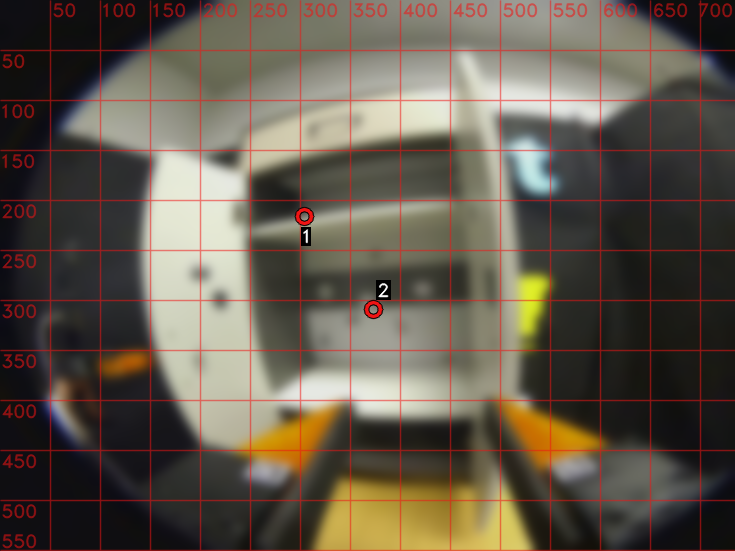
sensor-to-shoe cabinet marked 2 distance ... 82 cm
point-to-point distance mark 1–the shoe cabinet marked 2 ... 39 cm
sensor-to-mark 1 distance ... 83 cm
